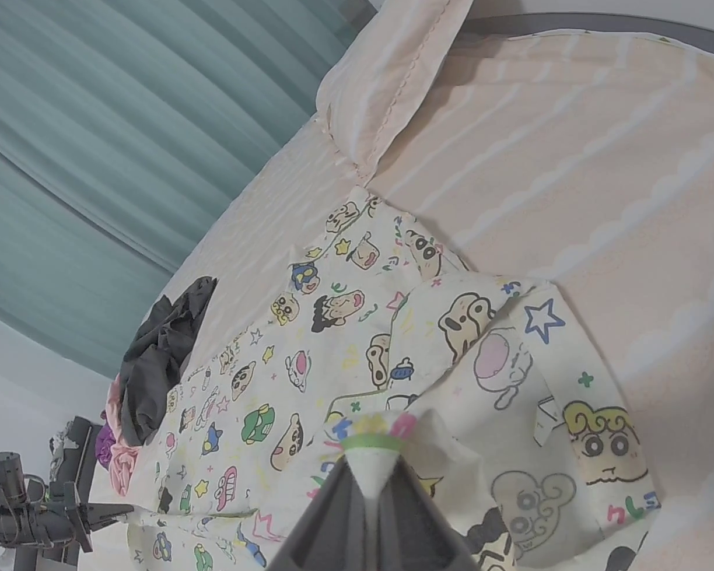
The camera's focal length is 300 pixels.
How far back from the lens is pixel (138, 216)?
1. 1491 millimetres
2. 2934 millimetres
1
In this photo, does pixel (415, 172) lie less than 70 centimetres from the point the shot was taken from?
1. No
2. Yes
2
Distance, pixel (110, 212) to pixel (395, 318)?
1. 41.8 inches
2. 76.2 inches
2
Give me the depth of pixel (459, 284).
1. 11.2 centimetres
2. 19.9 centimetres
2
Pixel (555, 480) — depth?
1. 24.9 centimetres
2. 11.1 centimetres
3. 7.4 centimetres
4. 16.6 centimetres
2
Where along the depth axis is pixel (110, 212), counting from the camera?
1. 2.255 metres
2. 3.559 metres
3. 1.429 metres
3
